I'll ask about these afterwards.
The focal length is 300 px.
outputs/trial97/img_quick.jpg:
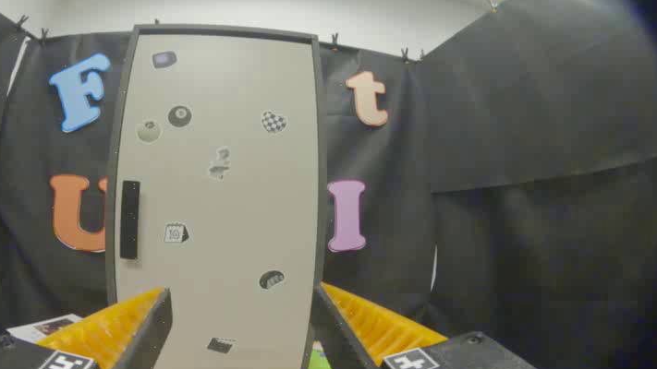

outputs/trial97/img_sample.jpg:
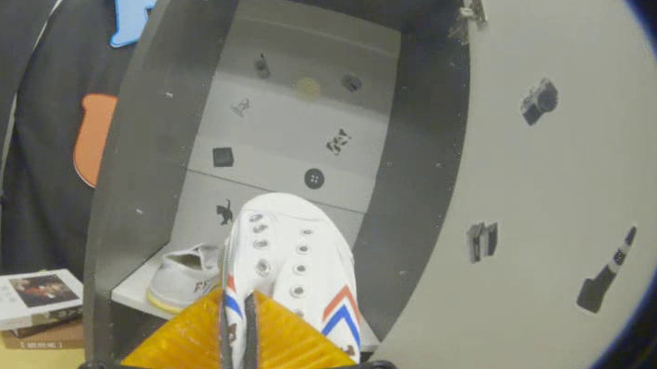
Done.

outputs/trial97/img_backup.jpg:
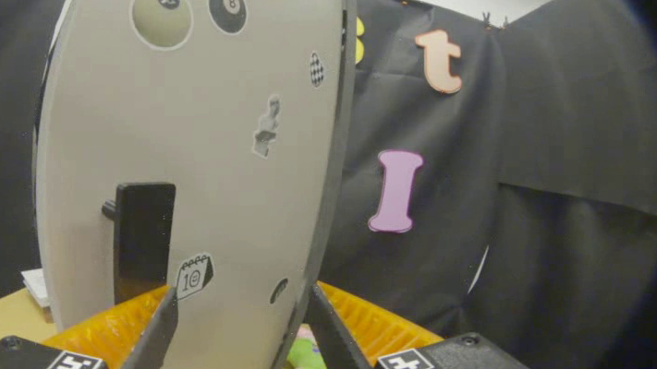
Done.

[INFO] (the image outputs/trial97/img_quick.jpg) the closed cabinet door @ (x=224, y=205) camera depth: 19.4 in
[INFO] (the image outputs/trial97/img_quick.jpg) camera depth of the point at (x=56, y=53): 31.9 in
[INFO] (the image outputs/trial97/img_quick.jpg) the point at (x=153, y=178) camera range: 17.8 in
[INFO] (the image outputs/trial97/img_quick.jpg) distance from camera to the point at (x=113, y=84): 35.9 in
